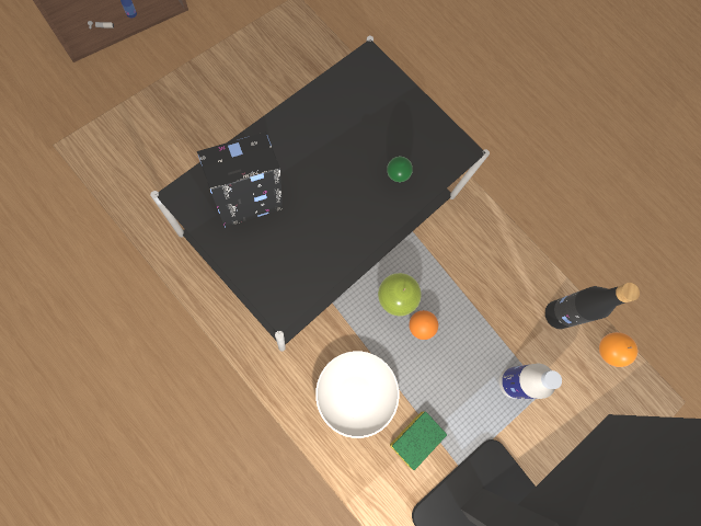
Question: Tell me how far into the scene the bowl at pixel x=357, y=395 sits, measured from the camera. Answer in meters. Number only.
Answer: 0.94

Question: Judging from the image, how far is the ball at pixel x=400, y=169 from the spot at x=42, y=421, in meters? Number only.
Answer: 1.63

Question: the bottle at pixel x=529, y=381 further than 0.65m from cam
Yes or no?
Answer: Yes

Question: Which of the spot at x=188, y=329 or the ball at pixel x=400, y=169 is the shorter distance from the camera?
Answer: ball at pixel x=400, y=169

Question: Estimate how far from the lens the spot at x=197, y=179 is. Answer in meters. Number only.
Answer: 0.81

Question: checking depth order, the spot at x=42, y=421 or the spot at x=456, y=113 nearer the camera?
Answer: spot at x=42, y=421

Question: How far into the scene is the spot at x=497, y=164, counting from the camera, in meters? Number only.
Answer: 2.19

